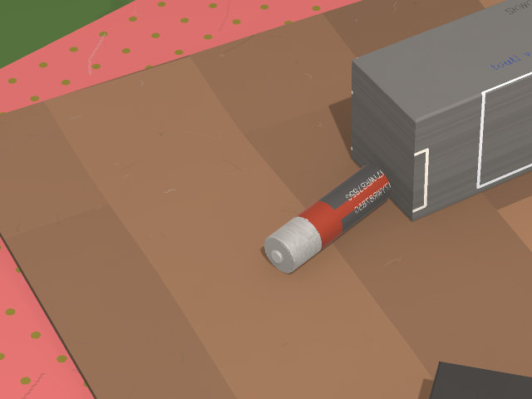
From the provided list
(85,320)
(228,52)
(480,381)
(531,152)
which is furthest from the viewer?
(228,52)

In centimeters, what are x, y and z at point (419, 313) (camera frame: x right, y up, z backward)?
(5.1, -3.8, -65.8)

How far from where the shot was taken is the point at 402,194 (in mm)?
689

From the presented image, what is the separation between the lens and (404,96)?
670mm

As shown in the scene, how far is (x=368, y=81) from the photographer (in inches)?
26.82

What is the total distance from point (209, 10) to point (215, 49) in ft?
0.097

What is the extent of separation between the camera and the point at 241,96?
74.6 cm

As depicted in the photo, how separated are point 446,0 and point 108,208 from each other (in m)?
0.174

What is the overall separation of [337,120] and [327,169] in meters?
0.027

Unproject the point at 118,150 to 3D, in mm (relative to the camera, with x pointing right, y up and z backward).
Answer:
(-54, 18, -724)

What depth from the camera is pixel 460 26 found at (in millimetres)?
698

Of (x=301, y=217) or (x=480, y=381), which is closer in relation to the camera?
(x=480, y=381)

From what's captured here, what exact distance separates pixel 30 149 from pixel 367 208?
12.9cm

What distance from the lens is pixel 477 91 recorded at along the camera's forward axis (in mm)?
671

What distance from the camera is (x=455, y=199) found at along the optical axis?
0.696 metres

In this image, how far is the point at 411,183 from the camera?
0.681 meters

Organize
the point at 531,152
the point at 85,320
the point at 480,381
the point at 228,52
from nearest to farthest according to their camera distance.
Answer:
the point at 480,381, the point at 85,320, the point at 531,152, the point at 228,52

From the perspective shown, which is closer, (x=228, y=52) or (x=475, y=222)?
(x=475, y=222)

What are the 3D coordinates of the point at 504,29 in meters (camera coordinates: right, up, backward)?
(0.083, 0.059, -0.696)

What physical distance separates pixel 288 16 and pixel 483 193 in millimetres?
129

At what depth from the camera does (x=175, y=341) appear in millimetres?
652
